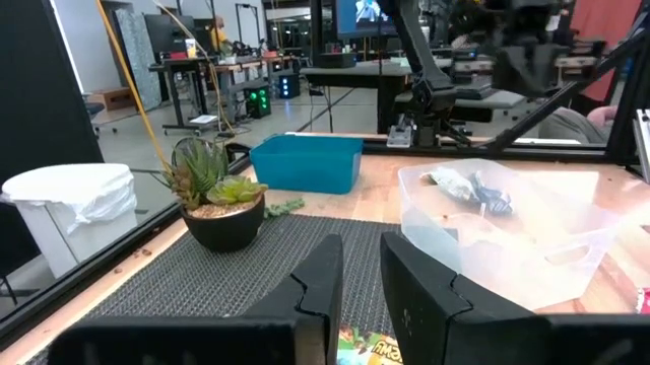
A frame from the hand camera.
Input: Estimate the distance that separates the spot at (368, 191) and the spot at (624, 149). In mm, please. A rough figure will do. Answer in a sentence.
Output: My estimate is 499 mm.
Input: Estimate the distance that separates the spot at (252, 133) and the spot at (449, 219). In mm, please. A rough figure will do. Answer in a sentence.
Output: My estimate is 3546 mm.
Input: Estimate the distance that separates the spot at (307, 263) and the spot at (284, 193). In mm, please. A rough figure will do. Answer in a sentence.
Output: My estimate is 487 mm.
Input: How far does the camera sit from the spot at (423, 161)? In mm, please. A rough figure will do. Answer in a sentence.
Output: Its depth is about 686 mm.
Input: Compared with the spot at (368, 191), is the spot at (449, 219) farther from the camera?
Output: nope
Input: In this picture, how far from the camera is the spot at (624, 149)? In mm, please. A rough figure will do. Tell me briefly.
Output: Estimated at 614 mm.
Input: I want to know how far the spot at (284, 193) is from the camera. In mm, please. A rough figure will do. Tell me briefly.
Output: Looks like 563 mm.
Input: Can you tell how far the spot at (307, 263) is from the camera? In mm, please. A rough figure will do. Tell me briefly.
Output: Approximately 81 mm.
